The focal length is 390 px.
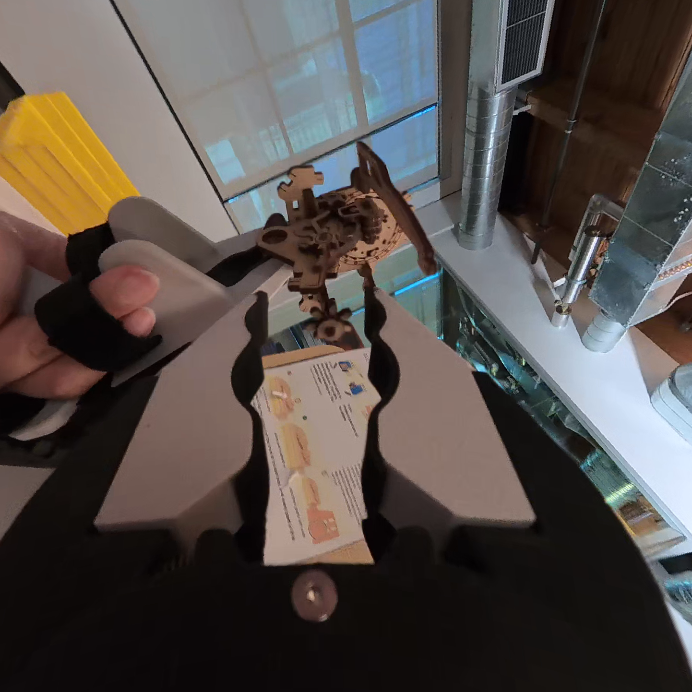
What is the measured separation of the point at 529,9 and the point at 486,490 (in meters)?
2.905

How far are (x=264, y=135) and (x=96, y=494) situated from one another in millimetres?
3363

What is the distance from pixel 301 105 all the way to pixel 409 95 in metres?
0.939

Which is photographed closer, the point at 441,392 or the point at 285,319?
the point at 441,392

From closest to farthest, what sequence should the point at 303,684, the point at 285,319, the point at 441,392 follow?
the point at 303,684 < the point at 441,392 < the point at 285,319

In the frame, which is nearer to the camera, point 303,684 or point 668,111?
point 303,684

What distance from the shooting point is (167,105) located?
96.02 inches

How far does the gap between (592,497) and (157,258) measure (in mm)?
140

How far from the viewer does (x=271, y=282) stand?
15.8 cm

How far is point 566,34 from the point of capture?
8.783ft

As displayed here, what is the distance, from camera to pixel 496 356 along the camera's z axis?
445.0cm

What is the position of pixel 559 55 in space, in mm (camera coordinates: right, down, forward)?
(1535, -2119, 2800)

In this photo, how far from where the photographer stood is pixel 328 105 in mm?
2935

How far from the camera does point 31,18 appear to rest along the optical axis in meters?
1.879

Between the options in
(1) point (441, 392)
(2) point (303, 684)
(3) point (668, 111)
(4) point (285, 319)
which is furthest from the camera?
(4) point (285, 319)

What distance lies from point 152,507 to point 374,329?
2.89 inches

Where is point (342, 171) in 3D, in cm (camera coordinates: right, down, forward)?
(-4.2, -159.9, 342.1)

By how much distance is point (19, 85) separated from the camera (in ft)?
6.793

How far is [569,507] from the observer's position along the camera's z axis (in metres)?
0.069

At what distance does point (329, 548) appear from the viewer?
0.475 meters

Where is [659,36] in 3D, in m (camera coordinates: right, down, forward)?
(1.747, -1.746, 2.202)

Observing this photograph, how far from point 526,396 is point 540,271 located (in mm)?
1562

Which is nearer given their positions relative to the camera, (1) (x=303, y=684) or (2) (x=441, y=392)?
(1) (x=303, y=684)
